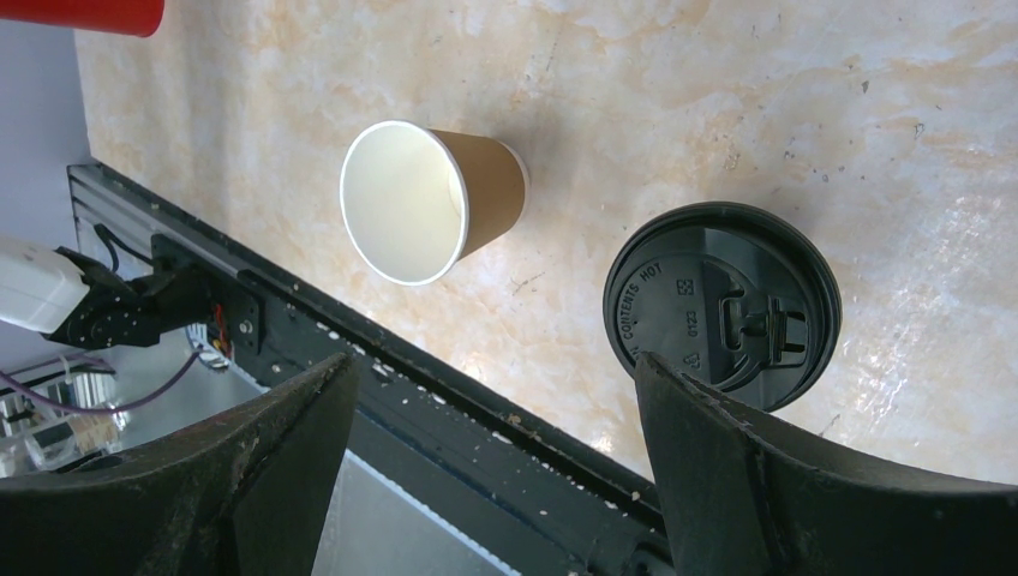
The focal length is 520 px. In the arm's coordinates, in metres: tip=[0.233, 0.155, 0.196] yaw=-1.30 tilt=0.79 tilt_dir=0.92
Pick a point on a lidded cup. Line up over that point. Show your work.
Lidded cup: pixel (720, 306)
Going straight down, the gripper lands at: (607, 292)
Error right in the picture ≈ 0.047 m
Error up in the picture ≈ 0.002 m
Picture right, in the arm's axes = (cos(yaw), sin(yaw)) = (cos(-1.30), sin(-1.30)) = (0.267, -0.964)
Picture up, in the arm's axes = (-sin(yaw), cos(yaw)) = (0.964, 0.267)
Move = error right × picture right + error up × picture up = 0.047 × (0.267, -0.964) + 0.002 × (0.964, 0.267) = (0.014, -0.045) m
New position = tip + move = (0.233, 0.155) + (0.014, -0.045) = (0.247, 0.110) m
Distance to move = √(0.014² + (-0.045)²) = 0.047 m
Lined up already (within 0.02 m)? 0.047 ≥ 0.02, so no
